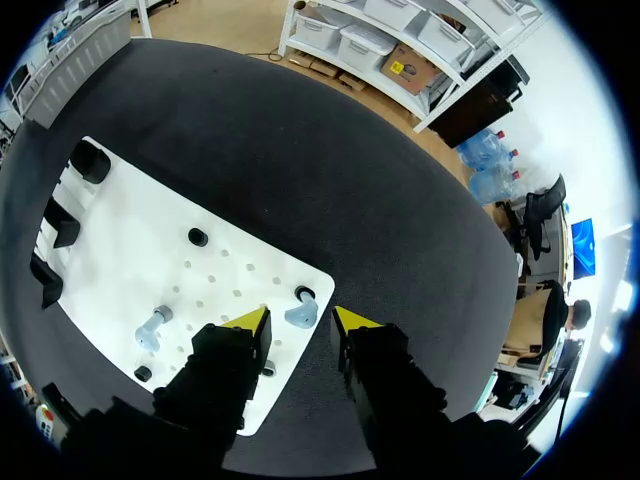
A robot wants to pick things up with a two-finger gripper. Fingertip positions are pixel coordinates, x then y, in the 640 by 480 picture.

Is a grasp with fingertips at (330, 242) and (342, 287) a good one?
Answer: No

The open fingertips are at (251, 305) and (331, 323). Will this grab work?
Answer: Yes

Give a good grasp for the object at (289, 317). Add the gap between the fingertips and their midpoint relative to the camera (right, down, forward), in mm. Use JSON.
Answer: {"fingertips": [[263, 295], [324, 319]], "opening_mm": 43, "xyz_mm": [-8, 48, 129]}

